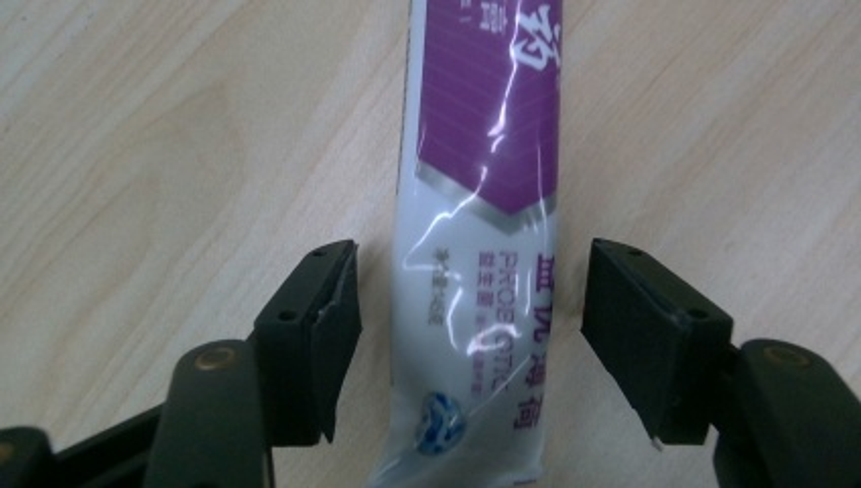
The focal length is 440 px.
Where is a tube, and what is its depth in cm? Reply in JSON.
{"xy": [478, 253], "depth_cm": 9.3}
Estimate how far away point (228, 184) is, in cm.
11.8
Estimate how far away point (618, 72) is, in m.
0.116
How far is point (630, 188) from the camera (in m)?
0.116
